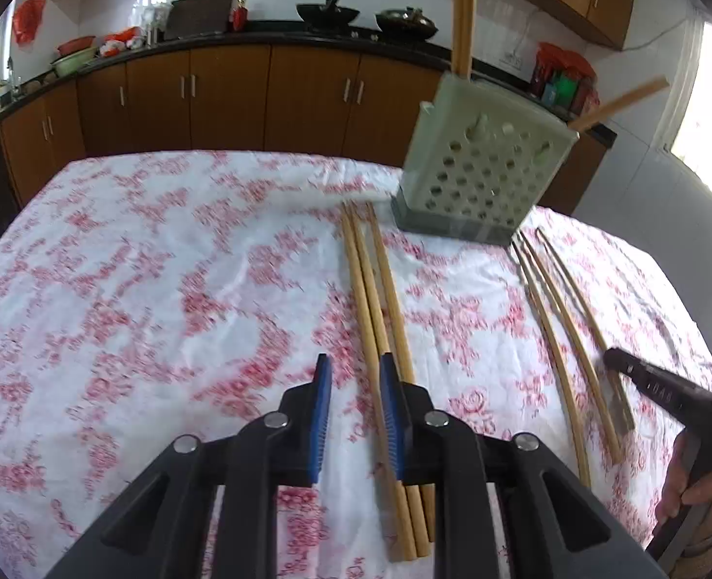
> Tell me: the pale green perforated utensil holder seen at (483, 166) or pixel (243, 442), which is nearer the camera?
Pixel (243, 442)
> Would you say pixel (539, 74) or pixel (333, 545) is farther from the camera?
Pixel (539, 74)
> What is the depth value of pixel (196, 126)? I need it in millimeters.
1094 millimetres
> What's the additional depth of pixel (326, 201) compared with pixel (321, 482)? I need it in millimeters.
148 millimetres
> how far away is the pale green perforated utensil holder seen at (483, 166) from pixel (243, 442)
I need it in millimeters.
235 millimetres
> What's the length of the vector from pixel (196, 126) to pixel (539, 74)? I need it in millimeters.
1998 millimetres
